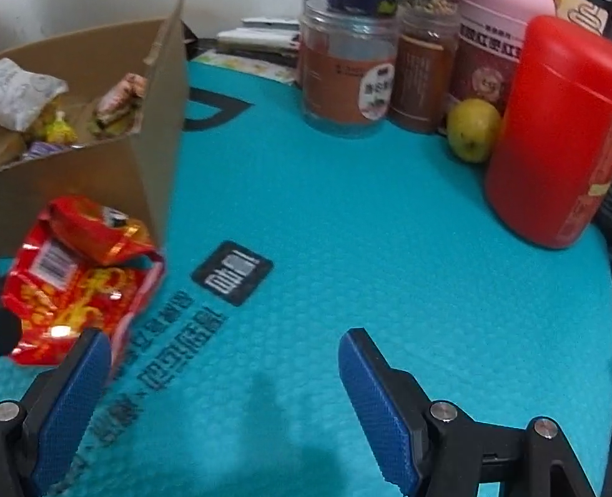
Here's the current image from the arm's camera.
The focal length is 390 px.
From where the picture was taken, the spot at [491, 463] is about 69 mm away.
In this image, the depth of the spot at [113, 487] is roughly 135 mm.
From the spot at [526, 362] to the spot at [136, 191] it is 245 mm.
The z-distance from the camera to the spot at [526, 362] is 195 mm.
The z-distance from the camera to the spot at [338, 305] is 215 mm.
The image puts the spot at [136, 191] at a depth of 191 mm.
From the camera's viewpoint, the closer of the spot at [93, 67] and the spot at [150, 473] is the spot at [150, 473].
